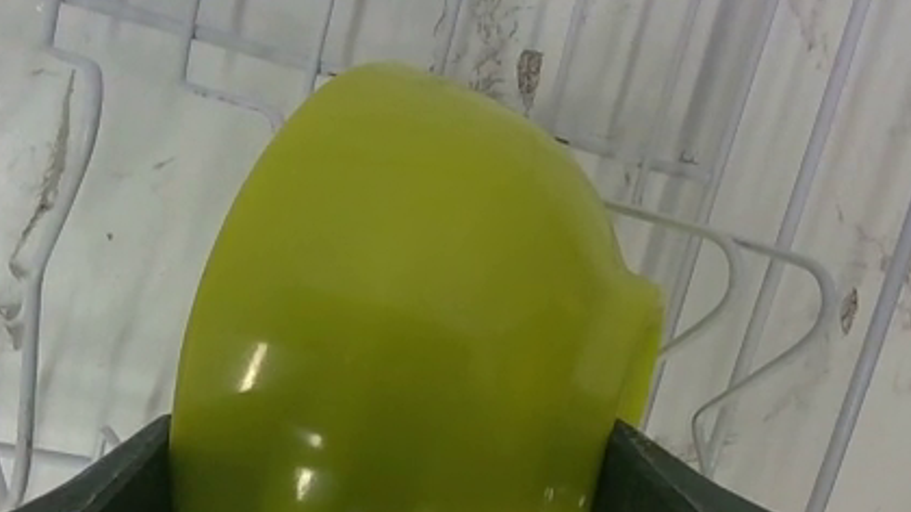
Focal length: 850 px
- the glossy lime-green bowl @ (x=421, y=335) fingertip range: 3.3 cm
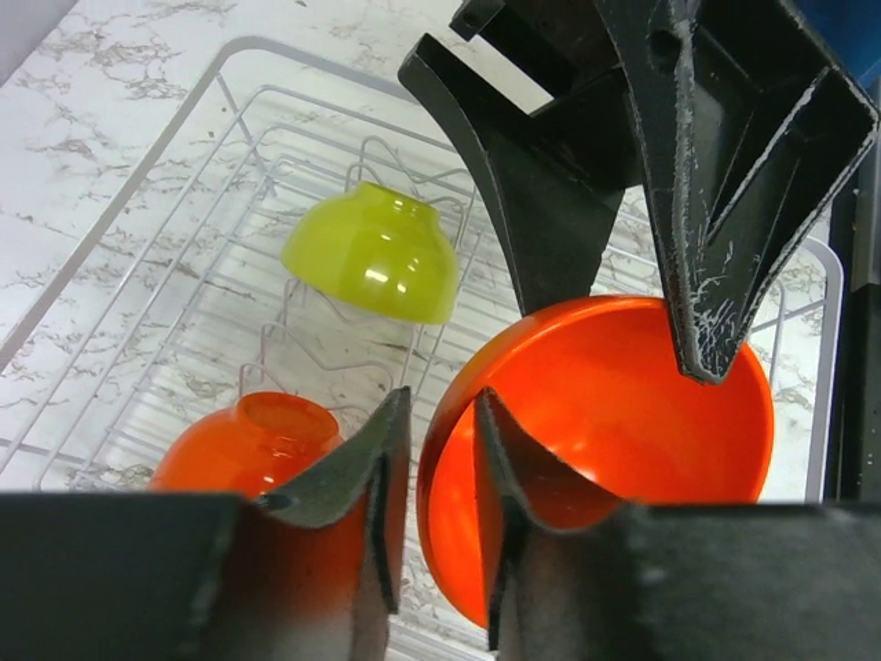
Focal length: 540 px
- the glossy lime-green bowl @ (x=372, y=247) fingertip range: 16.7 cm
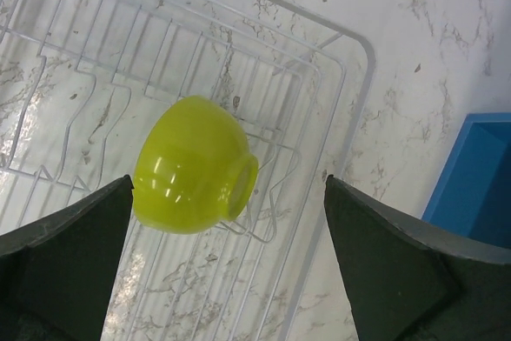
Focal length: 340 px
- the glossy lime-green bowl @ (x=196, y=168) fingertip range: 8.0 cm
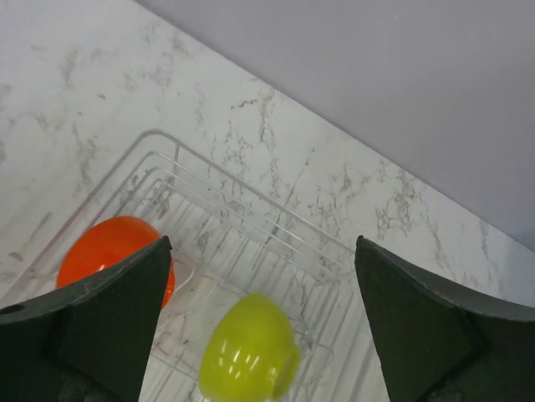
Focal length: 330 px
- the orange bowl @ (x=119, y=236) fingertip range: 19.6 cm
